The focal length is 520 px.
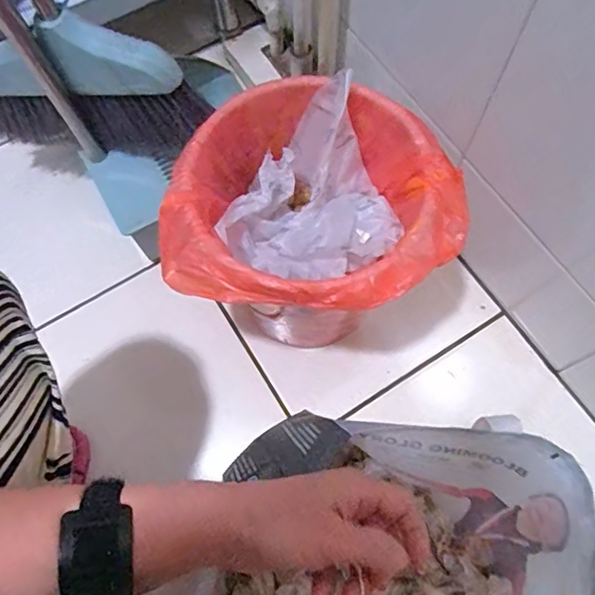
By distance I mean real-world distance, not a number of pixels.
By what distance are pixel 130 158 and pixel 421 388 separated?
45.3 centimetres

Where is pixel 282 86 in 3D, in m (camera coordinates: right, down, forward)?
(-0.014, -0.196, 0.481)

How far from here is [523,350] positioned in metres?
0.641

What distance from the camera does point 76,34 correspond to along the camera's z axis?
1.543ft

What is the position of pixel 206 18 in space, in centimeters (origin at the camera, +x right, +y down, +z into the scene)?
(-13.1, -40.2, 74.7)

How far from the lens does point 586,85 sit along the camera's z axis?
0.682 meters

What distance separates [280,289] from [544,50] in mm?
544

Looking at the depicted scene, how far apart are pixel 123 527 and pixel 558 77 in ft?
2.415

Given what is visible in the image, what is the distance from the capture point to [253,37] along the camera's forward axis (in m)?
0.791

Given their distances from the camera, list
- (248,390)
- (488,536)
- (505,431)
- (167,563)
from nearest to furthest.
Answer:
(167,563) < (505,431) < (488,536) < (248,390)

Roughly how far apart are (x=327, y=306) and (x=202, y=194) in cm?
15.2

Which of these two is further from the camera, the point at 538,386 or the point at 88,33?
the point at 538,386

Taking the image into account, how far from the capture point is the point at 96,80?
1.700 feet

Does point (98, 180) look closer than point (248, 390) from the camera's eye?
Yes

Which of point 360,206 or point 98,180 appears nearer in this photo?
point 360,206

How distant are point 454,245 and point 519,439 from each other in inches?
6.58

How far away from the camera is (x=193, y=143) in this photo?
0.458 meters

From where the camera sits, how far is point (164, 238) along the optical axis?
456 millimetres

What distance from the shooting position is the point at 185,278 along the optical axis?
1.476 ft

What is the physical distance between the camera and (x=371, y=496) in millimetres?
302

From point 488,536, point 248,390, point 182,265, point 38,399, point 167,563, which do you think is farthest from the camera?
point 248,390

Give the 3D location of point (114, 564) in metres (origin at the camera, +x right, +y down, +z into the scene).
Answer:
(-0.094, 0.138, 0.267)

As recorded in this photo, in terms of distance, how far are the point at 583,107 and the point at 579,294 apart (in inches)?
9.96
